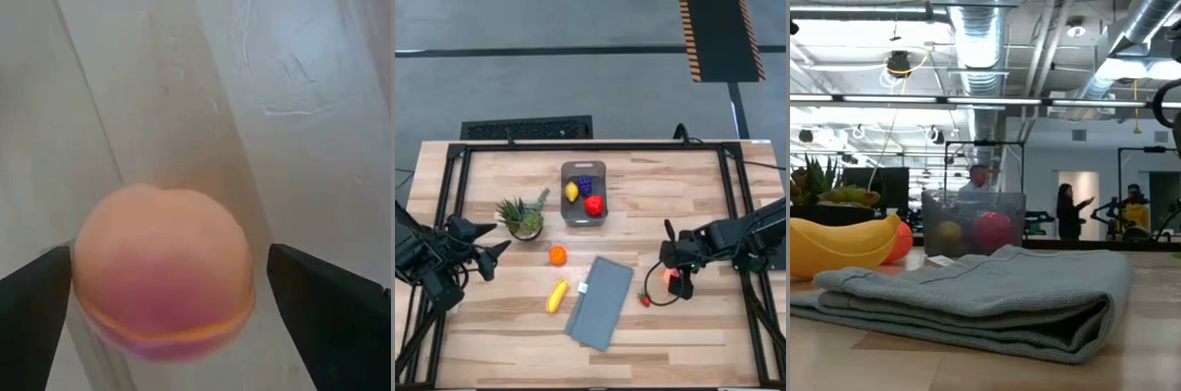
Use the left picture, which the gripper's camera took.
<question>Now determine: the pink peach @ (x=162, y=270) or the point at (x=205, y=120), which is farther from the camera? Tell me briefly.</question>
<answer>It would be the point at (x=205, y=120).</answer>
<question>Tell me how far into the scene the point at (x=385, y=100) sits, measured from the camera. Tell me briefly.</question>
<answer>It's 11.8 cm away.</answer>
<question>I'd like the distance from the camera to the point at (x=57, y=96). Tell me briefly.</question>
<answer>About 12.4 cm from the camera.</answer>
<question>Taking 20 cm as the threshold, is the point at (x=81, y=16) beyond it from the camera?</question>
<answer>no</answer>
